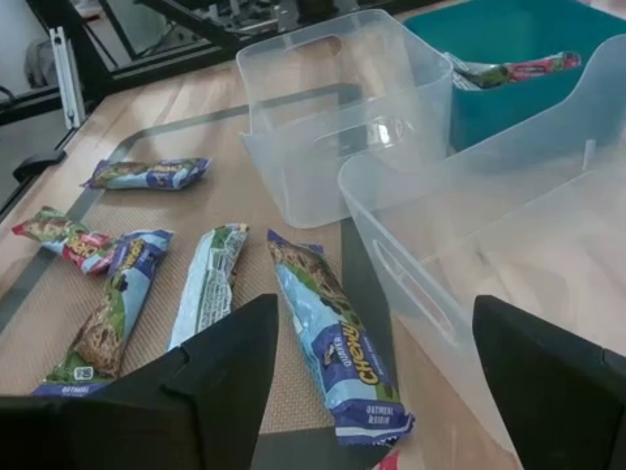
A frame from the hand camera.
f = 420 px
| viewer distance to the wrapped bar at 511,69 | 12.9 inches |
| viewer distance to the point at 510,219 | 10.1 inches |
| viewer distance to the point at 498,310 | 3.6 inches |
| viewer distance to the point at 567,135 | 10.0 inches |
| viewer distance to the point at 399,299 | 8.3 inches |
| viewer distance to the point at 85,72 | 26.2 inches |
